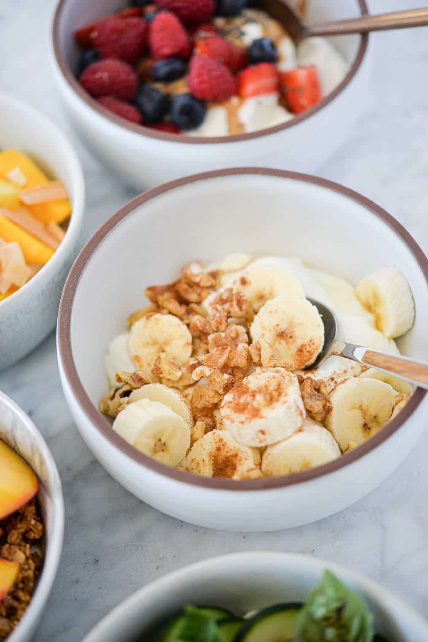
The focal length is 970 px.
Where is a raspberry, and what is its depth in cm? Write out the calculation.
Position in the image: (110, 80)
Endpoints: (79, 76), (138, 82)
Span in the image = √((138 - 79)² + (82 - 76)²) = 59 px
True span ≈ 2.6 cm
Distance = focal length × true span / span in the image = 970 × 2.6 / 59 = 42.7 cm
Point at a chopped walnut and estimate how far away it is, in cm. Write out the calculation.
Position in the image: (314, 398)
Endpoints: (309, 376), (321, 420)
Span in the image = √((321 - 309)² + (420 - 376)²) = 46 px
True span ≈ 1.6 cm
Distance = focal length × true span / span in the image = 970 × 1.6 / 46 = 33.7 cm
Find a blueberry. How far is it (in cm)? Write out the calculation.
Position in the image: (152, 103)
Endpoints: (145, 83), (159, 122)
Span in the image = √((159 - 145)² + (122 - 83)²) = 41 px
True span ≈ 1.8 cm
Distance = focal length × true span / span in the image = 970 × 1.8 / 41 = 42.6 cm
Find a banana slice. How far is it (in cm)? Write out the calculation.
Position in the image: (263, 408)
Endpoints: (225, 426), (300, 391)
Span in the image = √((300 - 225)² + (426 - 391)²) = 83 px
True span ≈ 2.8 cm
Distance = focal length × true span / span in the image = 970 × 2.8 / 83 = 32.7 cm
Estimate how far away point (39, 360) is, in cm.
38.8
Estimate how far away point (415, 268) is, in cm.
34.7
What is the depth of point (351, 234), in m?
0.373
